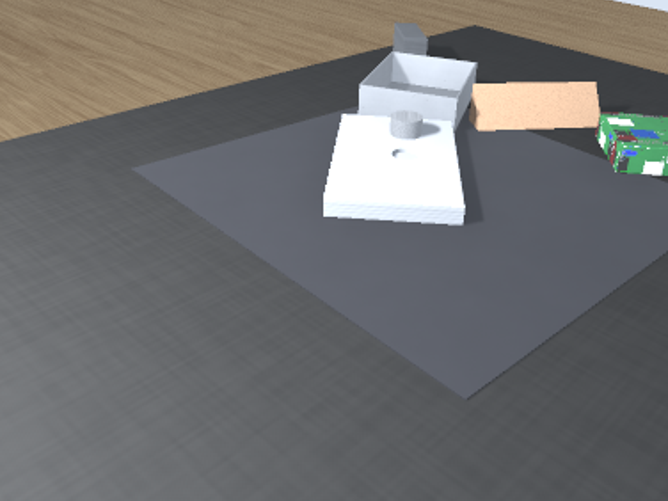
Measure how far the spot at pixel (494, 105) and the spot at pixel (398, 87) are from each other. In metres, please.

0.139

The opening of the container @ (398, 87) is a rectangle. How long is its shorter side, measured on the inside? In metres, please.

0.097

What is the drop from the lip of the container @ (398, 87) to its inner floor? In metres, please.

0.036

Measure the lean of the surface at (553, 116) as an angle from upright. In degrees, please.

37

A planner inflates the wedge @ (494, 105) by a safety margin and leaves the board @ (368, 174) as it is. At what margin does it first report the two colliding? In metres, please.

0.036

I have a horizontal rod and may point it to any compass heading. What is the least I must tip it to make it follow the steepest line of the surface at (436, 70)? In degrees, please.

90

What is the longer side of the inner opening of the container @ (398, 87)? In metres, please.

0.130

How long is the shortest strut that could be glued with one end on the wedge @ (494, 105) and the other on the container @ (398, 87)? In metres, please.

0.008

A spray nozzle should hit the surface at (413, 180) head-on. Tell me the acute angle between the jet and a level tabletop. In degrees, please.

90

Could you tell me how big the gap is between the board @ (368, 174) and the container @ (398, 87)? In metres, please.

0.006

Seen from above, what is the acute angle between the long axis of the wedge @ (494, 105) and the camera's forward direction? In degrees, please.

80

